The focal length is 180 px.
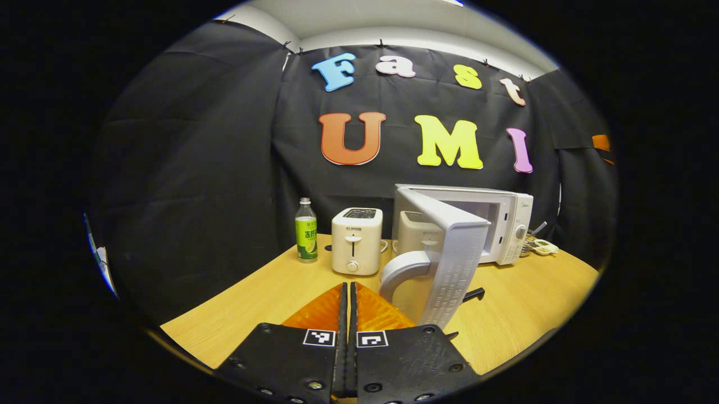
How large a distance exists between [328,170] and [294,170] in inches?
6.41

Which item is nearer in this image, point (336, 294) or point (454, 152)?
point (336, 294)

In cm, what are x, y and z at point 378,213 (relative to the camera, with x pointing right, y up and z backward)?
(5.8, -3.0, -52.1)

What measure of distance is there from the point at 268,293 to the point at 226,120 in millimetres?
744

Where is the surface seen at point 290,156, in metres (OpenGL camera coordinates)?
(-0.319, 0.254, -0.771)

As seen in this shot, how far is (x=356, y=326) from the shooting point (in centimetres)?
7.8

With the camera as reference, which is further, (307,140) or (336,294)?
(307,140)

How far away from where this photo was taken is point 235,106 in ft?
1.758

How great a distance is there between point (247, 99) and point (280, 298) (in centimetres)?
89.6

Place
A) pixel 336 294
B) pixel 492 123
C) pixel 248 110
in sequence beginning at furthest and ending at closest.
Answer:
pixel 492 123 → pixel 248 110 → pixel 336 294

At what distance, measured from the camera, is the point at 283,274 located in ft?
1.311

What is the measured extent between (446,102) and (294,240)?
3.732 ft

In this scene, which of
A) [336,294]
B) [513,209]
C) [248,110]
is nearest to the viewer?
[336,294]

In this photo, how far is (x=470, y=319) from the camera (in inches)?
8.74

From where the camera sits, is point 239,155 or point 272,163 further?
point 272,163

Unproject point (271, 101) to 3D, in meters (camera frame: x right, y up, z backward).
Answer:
(-0.441, 0.594, -0.693)

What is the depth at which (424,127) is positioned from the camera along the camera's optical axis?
0.748 m

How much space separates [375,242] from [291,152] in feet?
2.062

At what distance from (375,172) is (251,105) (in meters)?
0.701

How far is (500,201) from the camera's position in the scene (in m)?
0.391

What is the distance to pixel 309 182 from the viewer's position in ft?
2.593

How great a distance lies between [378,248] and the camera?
432mm

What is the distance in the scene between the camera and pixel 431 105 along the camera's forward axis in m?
0.732
